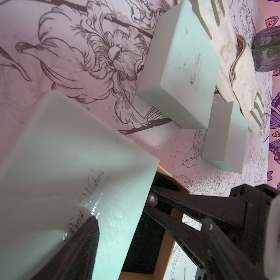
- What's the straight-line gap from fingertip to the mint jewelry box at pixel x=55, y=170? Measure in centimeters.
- 6 centimeters, roughly.
